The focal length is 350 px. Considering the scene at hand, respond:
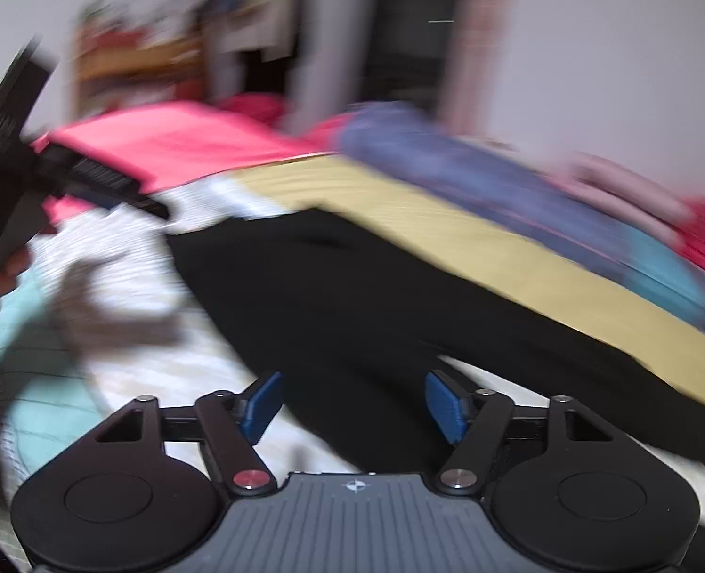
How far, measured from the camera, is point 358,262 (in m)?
0.403

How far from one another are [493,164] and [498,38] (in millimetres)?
705

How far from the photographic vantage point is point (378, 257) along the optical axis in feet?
1.374

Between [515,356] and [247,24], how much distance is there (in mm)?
2240

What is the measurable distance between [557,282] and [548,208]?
0.573 metres

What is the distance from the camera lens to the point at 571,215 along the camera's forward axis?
2.983ft

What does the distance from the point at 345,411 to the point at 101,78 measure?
1.961 meters

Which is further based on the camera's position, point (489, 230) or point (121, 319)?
point (489, 230)

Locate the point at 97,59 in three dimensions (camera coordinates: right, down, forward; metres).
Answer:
(-1.201, -1.077, 1.062)

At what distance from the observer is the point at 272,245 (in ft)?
1.310

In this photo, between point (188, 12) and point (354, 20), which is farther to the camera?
point (354, 20)

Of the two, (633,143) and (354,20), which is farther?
(354,20)

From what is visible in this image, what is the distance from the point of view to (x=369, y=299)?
345mm

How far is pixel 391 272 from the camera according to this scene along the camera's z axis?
0.398 metres

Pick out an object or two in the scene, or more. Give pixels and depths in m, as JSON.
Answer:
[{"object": "pants", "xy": [370, 315], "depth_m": 0.325}]

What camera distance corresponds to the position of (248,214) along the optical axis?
48.9cm

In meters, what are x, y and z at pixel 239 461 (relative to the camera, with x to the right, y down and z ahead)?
(-0.022, 0.035, 0.061)

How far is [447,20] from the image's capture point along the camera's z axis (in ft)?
5.026
